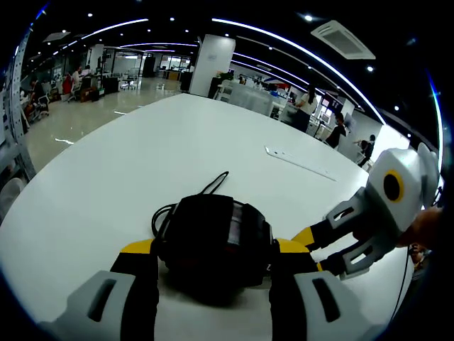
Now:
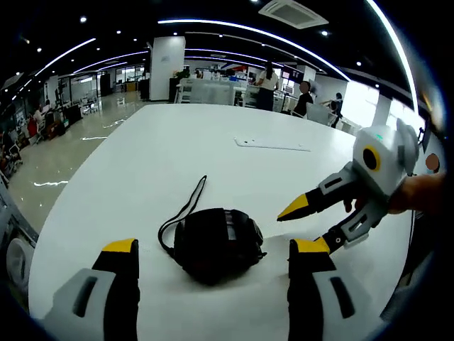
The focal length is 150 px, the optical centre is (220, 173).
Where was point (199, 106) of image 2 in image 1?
[236, 108]
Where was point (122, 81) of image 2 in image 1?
[166, 68]
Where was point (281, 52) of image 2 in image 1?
[325, 79]
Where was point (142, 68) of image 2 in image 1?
[188, 61]
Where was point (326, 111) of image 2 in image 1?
[356, 150]
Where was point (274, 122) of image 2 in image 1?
[305, 143]
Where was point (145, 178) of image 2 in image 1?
[162, 157]
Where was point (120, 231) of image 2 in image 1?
[115, 200]
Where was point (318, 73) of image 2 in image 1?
[356, 109]
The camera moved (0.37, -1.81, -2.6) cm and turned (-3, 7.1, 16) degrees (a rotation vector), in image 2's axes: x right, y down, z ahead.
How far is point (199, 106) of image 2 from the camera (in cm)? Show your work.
In image 1: (236, 108)
Lens distortion: too large to triangulate
Depth by eye ≈ 84.5 cm
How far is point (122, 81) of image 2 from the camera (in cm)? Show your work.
In image 1: (166, 68)
Lens distortion: too large to triangulate
Depth by eye ≈ 427.4 cm
